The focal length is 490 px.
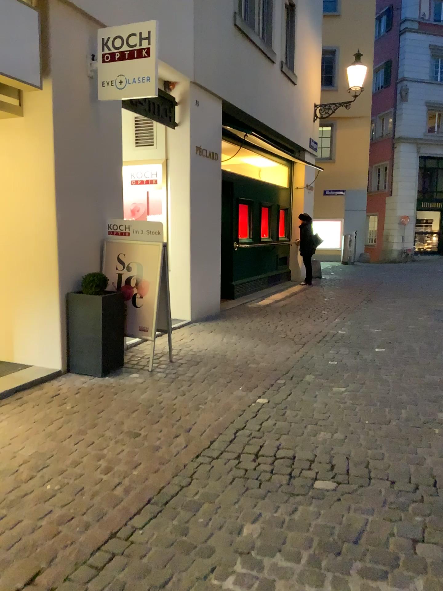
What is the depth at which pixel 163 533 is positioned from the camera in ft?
6.84

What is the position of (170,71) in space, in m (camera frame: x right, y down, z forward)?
(-0.42, -1.84, 4.14)

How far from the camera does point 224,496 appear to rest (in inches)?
93.3

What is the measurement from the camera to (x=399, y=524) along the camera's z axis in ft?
6.86

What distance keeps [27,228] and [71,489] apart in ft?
8.38

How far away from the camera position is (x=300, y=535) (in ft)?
6.68

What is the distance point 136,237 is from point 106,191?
0.51 m

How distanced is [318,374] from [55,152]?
2.92 metres

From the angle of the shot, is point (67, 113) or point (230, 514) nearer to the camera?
point (230, 514)

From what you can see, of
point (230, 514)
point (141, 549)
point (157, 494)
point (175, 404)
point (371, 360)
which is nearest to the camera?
point (141, 549)

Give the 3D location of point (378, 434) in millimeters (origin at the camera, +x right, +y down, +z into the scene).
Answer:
(973, 894, 3012)

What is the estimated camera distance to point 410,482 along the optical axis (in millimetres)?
2432

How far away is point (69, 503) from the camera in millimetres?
2307

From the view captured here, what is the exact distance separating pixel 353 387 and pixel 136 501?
213 cm

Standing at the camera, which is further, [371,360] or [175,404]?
[371,360]

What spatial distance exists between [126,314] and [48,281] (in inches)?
29.3

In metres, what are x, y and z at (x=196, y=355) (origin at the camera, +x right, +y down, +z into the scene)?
(-0.24, 0.66, 4.88)

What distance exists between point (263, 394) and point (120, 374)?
50.5 inches

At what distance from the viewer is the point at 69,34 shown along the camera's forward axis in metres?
4.11

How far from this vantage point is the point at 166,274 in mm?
4559

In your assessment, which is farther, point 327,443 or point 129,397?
point 129,397

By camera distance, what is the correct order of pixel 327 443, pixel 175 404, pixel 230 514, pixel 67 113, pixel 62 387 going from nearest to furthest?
pixel 230 514, pixel 327 443, pixel 175 404, pixel 62 387, pixel 67 113

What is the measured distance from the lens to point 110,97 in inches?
170
